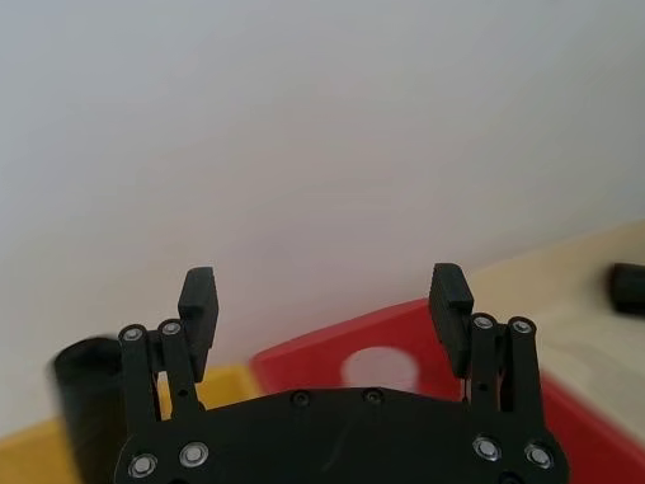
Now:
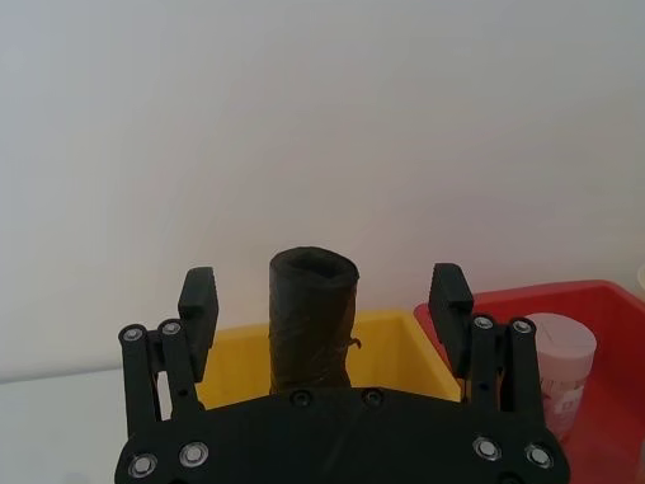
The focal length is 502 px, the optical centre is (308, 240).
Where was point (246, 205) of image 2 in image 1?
[55, 272]
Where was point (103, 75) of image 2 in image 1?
out of view
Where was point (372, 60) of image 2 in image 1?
[173, 106]
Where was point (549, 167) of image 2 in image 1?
[374, 193]
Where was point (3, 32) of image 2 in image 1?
out of view
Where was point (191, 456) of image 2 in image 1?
on the gripper
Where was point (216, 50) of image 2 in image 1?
out of view
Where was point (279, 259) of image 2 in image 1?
[65, 351]
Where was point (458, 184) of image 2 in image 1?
[286, 221]
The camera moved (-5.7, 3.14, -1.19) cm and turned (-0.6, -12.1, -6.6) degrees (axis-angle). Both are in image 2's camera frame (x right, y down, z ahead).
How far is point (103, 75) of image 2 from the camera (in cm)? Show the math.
In image 1: out of view, so can't triangulate
Estimated depth ≈ 35.1 cm
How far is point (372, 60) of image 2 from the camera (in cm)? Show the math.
In image 1: (173, 106)
Lens distortion: small
Corrected for the turn = (173, 106) rotated by (0.6, 12.1, 6.6) degrees = (298, 96)
Parallax in x = 298 − 372 = -74 px
Pixels from centre = 298 − 308 = -10 px
Depth = (focal length × move right − pixels from centre × move ahead) ÷ parallax = (502 × (-5.7) − (-10) × (-1.19)) ÷ (-74) = (-2861.4 − 11.9) ÷ (-74) = -2873.3 ÷ (-74) = 38.8 cm
